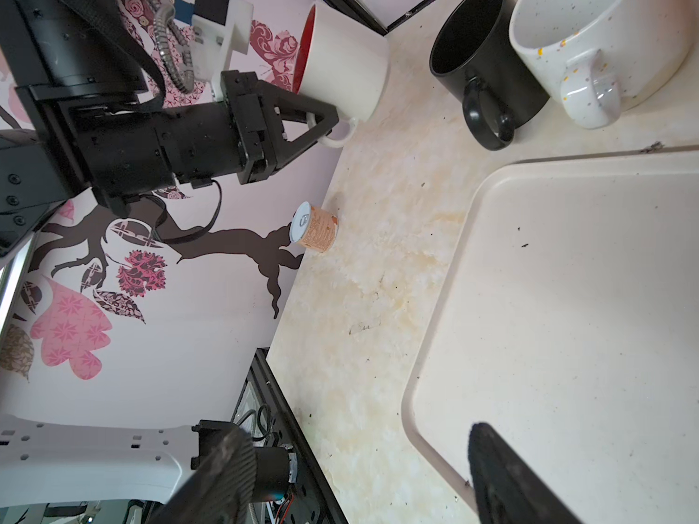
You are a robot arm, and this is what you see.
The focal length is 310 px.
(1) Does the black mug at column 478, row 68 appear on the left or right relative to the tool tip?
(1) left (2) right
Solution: (2)
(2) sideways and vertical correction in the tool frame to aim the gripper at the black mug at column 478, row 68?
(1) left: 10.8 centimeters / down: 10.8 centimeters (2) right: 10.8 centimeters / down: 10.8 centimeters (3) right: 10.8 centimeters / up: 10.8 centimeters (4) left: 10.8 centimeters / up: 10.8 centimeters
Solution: (3)
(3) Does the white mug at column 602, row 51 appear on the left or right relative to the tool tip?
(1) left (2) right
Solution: (2)
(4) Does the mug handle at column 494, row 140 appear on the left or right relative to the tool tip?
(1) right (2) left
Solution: (1)
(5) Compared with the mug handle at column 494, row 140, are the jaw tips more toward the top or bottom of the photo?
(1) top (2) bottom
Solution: (2)
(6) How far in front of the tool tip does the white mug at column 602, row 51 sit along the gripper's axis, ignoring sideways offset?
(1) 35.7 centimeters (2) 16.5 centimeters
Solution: (2)
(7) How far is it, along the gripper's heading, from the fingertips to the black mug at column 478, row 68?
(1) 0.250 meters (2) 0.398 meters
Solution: (1)
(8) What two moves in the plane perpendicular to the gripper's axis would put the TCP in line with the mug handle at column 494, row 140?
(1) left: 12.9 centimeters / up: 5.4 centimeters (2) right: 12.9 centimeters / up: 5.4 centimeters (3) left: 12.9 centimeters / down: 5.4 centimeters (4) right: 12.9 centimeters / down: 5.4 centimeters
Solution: (2)
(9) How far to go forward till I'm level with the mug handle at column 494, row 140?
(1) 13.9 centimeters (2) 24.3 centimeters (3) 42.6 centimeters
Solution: (2)
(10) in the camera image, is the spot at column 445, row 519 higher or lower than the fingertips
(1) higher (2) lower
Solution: (2)
